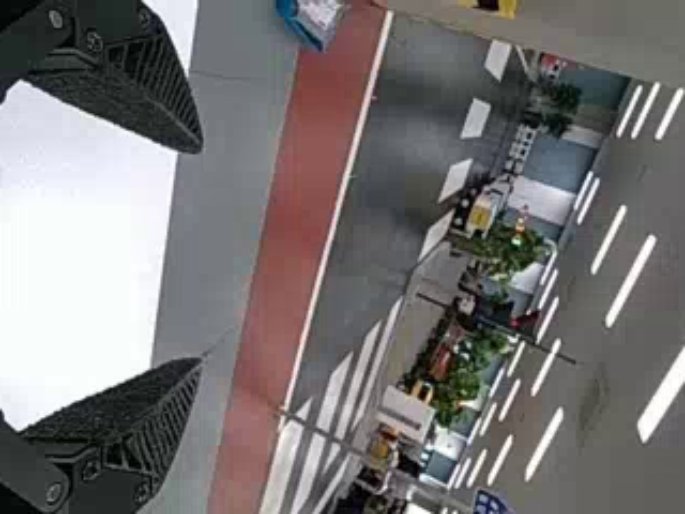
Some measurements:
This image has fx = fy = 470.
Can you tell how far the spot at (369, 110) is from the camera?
The camera is 293.6 centimeters from the spot at (369, 110).
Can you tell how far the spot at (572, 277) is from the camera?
The camera is 955.2 centimeters from the spot at (572, 277).
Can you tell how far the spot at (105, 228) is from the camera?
The camera is 35.7 centimeters from the spot at (105, 228).
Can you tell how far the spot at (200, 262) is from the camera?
The camera is 192.0 centimeters from the spot at (200, 262).
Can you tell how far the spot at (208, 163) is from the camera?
The camera is 172.6 centimeters from the spot at (208, 163).
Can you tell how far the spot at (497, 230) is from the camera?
The camera is 957.6 centimeters from the spot at (497, 230).
